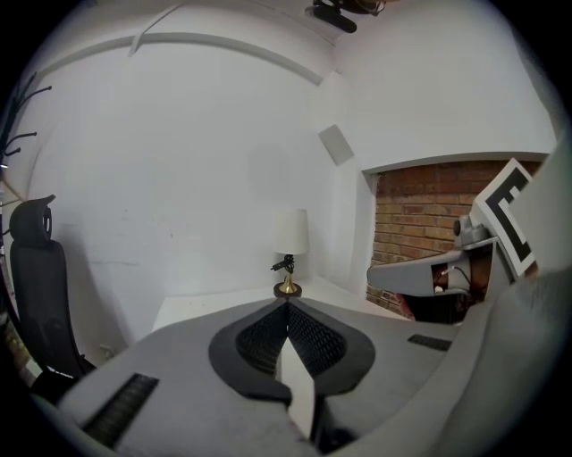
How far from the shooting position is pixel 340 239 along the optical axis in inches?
32.14

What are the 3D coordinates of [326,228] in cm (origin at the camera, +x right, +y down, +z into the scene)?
(24.4, -0.7, 83.3)

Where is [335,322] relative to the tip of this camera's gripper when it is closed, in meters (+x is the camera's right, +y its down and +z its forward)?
(0.018, -0.002, -0.047)

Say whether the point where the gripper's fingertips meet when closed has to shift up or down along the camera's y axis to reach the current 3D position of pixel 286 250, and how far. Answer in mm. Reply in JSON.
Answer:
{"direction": "down", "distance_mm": 30}

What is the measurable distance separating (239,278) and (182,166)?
545 millimetres

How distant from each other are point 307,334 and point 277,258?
2.012 ft

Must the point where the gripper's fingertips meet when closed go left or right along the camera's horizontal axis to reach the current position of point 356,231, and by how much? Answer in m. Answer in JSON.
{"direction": "right", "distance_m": 0.392}

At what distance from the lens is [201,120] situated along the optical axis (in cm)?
44.4

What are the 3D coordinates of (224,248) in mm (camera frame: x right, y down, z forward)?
(-275, 85, 548)

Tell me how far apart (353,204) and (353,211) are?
0.037m

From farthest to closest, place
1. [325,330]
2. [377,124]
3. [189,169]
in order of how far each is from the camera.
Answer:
[377,124] → [189,169] → [325,330]

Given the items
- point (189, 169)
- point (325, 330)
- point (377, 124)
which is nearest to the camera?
point (325, 330)

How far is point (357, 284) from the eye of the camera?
0.801 metres

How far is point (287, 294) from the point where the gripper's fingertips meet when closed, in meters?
0.507

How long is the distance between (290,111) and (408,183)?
82.7 cm

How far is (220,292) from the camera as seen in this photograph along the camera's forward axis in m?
0.543

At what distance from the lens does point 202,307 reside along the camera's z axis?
16.65 inches

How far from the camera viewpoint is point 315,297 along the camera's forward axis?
1.889 feet

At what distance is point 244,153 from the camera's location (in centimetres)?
55.9

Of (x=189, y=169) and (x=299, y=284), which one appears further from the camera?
(x=299, y=284)

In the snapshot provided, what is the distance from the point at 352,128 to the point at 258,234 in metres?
0.871

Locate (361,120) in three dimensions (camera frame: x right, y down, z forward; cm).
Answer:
(48.7, -72.7, 68.1)

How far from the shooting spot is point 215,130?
0.482 meters

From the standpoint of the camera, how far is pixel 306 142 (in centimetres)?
72.1

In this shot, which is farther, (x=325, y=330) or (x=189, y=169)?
(x=189, y=169)

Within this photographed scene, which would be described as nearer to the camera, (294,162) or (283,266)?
(283,266)

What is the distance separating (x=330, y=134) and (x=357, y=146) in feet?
0.647
